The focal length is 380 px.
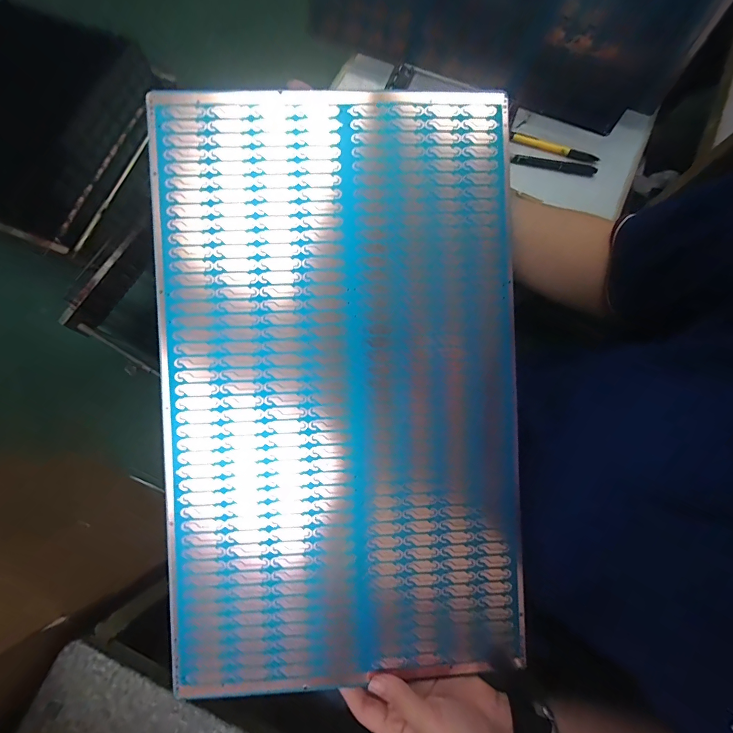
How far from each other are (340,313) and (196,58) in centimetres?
206.1

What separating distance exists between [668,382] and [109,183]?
1129mm

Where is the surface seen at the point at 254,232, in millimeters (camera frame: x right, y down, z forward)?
(-97, -116, 326)

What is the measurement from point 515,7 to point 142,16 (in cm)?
185.2

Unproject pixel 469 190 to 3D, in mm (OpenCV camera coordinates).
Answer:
(91, -155, 332)

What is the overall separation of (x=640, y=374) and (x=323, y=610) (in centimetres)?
31.9

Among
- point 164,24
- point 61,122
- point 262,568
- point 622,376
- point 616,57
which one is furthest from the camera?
point 164,24

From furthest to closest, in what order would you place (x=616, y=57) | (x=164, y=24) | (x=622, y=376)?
(x=164, y=24)
(x=616, y=57)
(x=622, y=376)

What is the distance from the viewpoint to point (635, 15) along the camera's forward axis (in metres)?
0.480

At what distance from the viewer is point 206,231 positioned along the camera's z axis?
1.059ft

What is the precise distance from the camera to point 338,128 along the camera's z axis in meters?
0.325

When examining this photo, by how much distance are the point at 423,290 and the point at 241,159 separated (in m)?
0.193

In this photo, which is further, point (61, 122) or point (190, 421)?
point (61, 122)

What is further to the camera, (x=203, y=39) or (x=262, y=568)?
(x=203, y=39)

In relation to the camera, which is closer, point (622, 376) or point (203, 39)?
point (622, 376)

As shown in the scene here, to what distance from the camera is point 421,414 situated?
0.337 meters

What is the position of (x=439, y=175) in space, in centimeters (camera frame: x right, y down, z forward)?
(6.4, -16.7, 32.9)

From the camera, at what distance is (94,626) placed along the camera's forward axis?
45.3 centimetres

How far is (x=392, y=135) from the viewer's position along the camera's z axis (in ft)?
1.074

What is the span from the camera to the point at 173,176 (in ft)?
1.053

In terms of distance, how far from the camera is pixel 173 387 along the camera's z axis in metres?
0.326

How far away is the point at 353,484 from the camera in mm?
334

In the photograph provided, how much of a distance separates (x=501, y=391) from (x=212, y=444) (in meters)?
0.259
